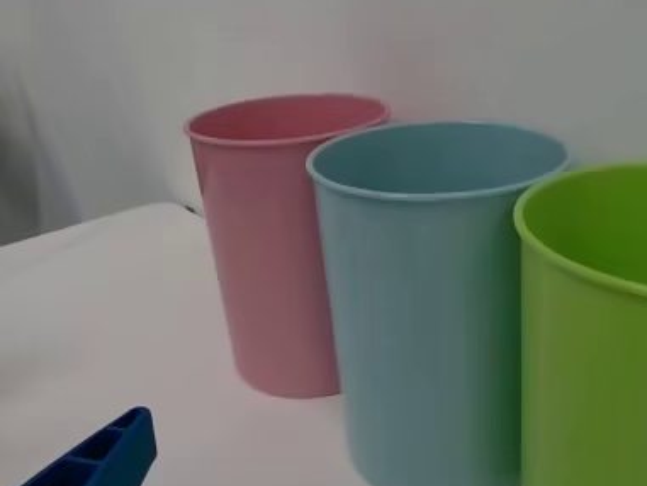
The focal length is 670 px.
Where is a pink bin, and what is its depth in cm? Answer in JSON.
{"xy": [258, 197], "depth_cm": 48.5}
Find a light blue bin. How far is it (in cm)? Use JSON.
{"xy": [423, 254], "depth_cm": 36.0}
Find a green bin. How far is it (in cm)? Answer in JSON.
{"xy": [615, 291], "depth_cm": 25.2}
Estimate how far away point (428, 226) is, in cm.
35.2
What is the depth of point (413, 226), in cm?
35.4
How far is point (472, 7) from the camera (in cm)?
48.5
